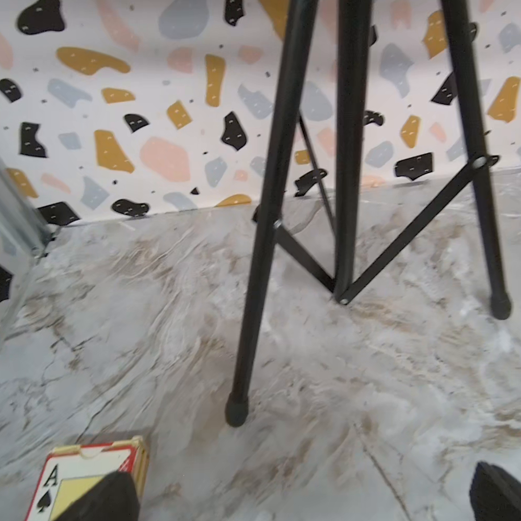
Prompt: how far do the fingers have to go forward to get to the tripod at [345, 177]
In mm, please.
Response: Roughly 174 mm.

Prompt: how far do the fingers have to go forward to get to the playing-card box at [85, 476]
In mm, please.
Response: Roughly 92 mm.

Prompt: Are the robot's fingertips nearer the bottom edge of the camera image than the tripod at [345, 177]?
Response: Yes.

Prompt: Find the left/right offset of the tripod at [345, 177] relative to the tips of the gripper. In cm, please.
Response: Roughly 2.7 cm right.

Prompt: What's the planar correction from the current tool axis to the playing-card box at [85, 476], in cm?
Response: Shift 14.6 cm left and 12.3 cm down.

